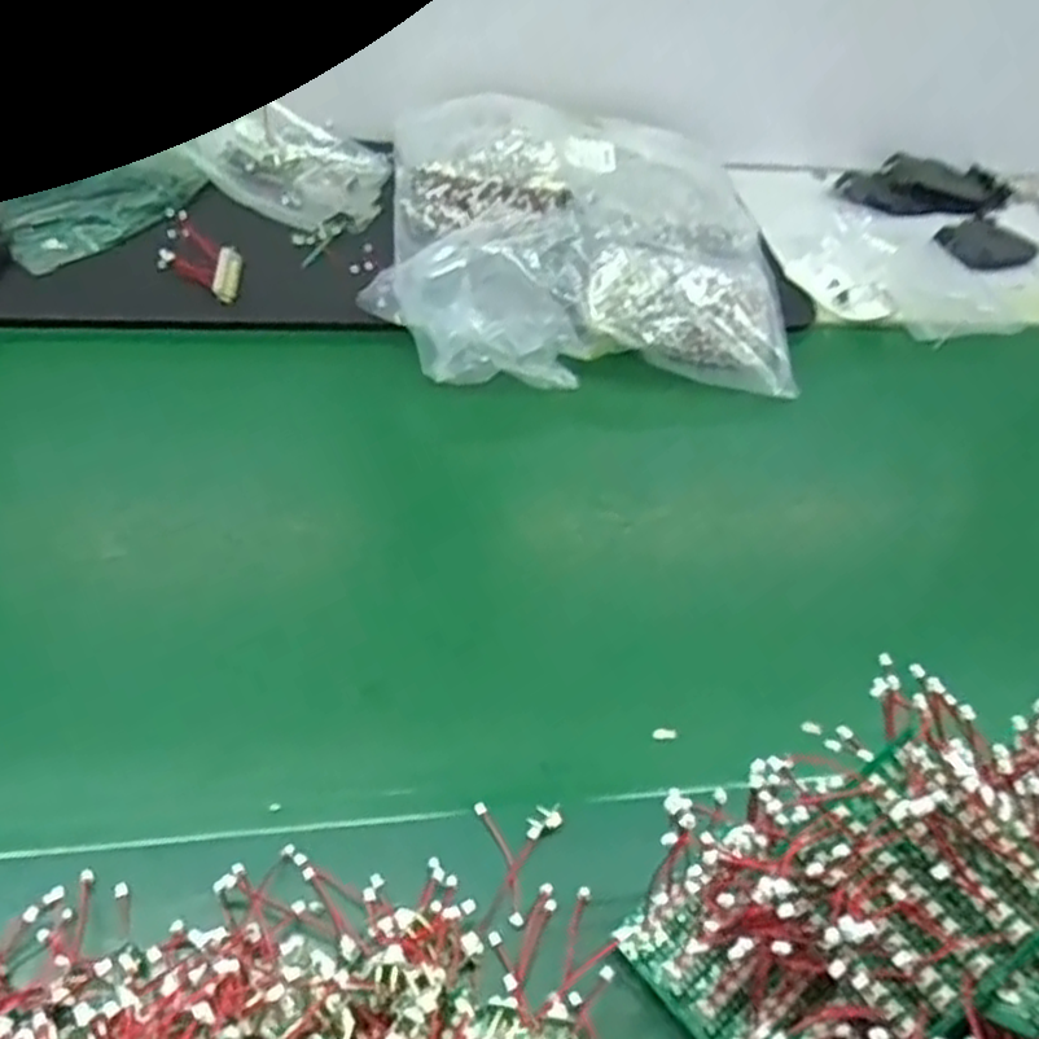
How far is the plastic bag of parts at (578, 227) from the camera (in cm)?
72.7
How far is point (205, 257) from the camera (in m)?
0.69
